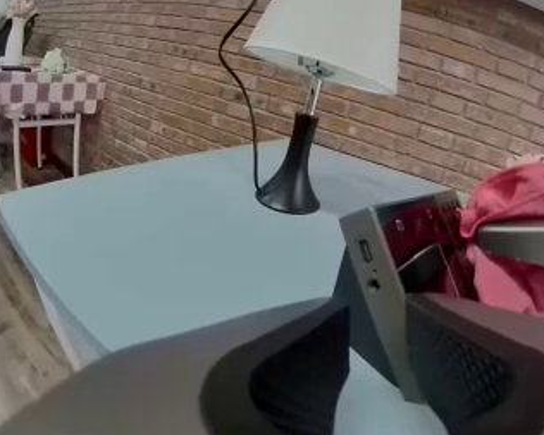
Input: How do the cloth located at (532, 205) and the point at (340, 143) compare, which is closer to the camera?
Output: the cloth located at (532, 205)
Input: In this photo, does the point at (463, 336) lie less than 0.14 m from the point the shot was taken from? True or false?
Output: true
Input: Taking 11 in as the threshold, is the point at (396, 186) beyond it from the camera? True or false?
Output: true
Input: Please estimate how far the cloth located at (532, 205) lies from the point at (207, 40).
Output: around 1162 mm
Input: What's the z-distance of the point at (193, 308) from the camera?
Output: around 208 mm
